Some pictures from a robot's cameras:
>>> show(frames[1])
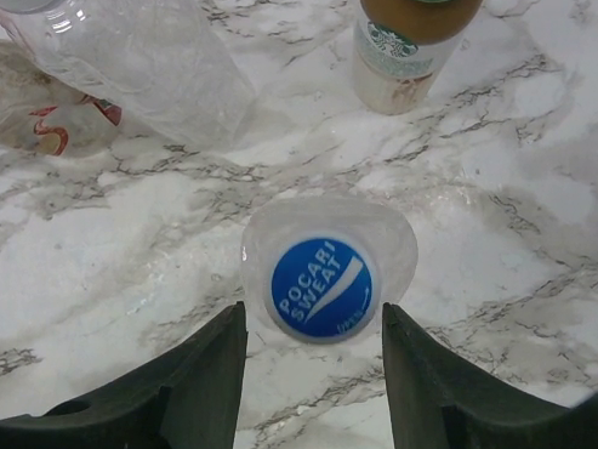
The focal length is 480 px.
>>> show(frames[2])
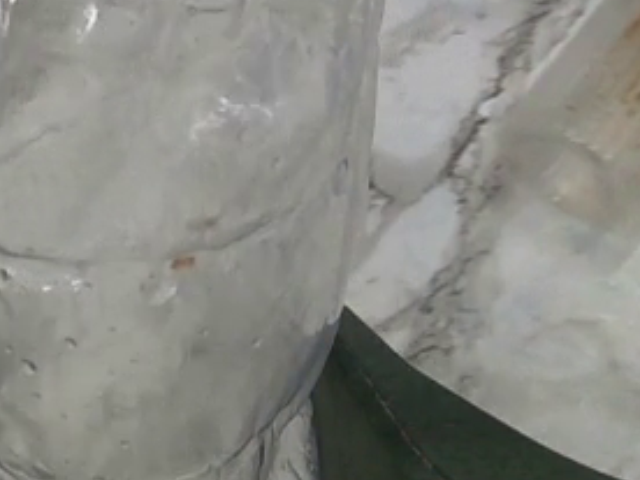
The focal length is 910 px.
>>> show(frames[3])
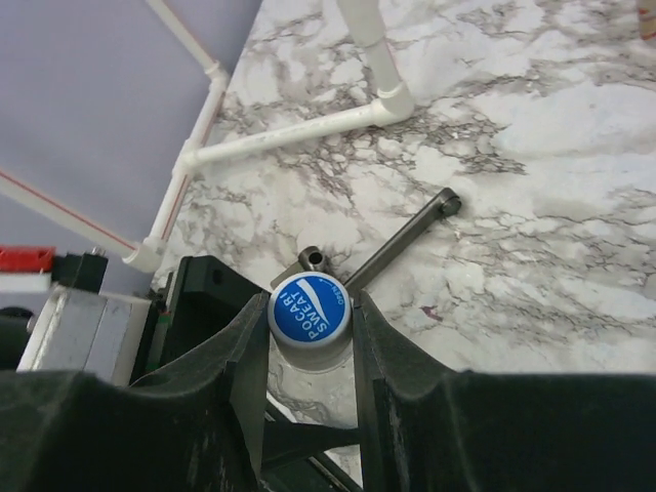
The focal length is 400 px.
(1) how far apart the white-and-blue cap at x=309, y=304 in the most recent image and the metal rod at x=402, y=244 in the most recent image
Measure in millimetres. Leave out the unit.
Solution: 326
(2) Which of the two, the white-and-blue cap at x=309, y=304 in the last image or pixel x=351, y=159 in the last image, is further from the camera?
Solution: pixel x=351, y=159 in the last image
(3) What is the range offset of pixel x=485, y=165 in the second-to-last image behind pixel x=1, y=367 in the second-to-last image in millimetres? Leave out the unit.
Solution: 251
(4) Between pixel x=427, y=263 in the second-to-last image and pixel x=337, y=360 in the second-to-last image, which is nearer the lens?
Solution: pixel x=337, y=360 in the second-to-last image
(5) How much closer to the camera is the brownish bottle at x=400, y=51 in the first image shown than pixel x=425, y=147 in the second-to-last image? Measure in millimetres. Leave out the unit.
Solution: 159
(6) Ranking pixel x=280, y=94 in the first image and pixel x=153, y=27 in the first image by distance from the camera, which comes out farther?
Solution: pixel x=280, y=94 in the first image
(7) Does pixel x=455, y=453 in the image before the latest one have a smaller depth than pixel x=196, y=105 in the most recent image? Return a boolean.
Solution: True
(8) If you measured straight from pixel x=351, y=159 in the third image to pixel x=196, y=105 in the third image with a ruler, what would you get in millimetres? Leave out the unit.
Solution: 378
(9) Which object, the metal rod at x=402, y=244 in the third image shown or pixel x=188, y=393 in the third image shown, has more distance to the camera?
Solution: metal rod at x=402, y=244 in the third image shown
